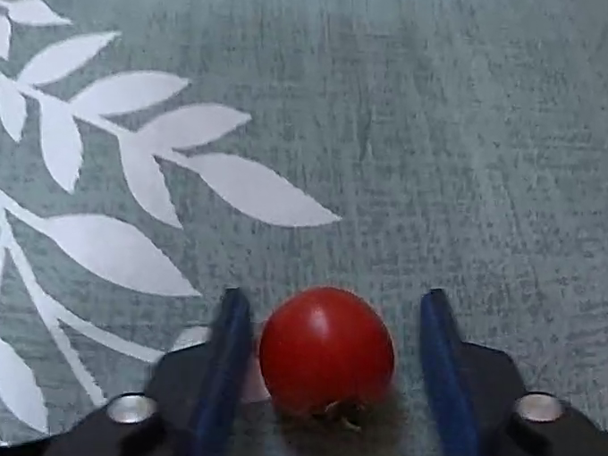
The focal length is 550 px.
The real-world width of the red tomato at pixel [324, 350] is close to 27 millimetres.
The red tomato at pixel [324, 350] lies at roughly 105 millimetres from the camera.
